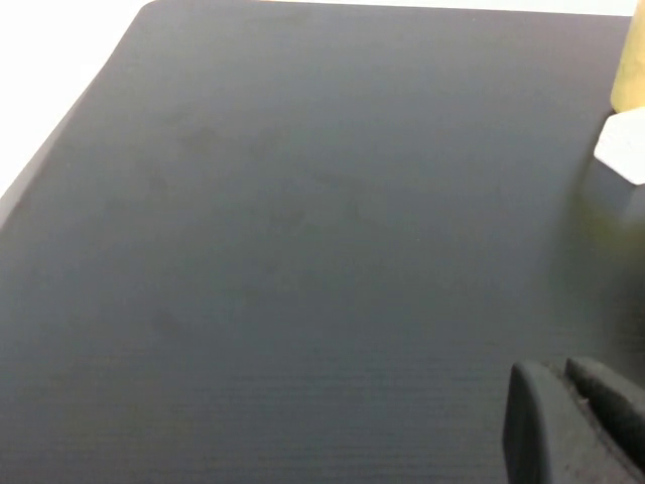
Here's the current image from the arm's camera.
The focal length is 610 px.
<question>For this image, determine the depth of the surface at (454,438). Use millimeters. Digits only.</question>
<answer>218</answer>
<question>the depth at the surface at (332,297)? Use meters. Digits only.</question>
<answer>0.268</answer>
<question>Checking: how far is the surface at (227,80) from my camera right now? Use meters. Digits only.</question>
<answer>0.432</answer>
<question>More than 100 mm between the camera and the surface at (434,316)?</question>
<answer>yes</answer>
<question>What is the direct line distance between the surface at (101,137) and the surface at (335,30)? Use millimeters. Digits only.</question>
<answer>233</answer>
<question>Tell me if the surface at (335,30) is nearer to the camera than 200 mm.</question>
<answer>no</answer>
